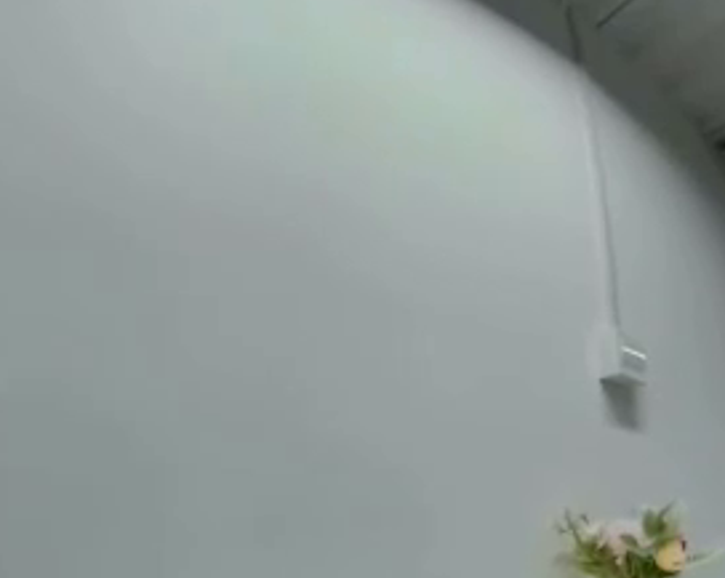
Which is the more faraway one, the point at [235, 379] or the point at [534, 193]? the point at [534, 193]
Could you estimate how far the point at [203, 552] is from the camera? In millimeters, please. approximately 319 mm
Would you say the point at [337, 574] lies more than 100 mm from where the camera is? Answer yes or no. yes
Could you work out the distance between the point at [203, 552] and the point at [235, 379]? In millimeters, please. approximately 166 mm
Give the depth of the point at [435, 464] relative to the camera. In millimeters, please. approximately 420 mm
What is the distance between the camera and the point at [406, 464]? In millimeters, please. approximately 410 mm
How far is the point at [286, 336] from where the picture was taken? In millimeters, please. approximately 433 mm
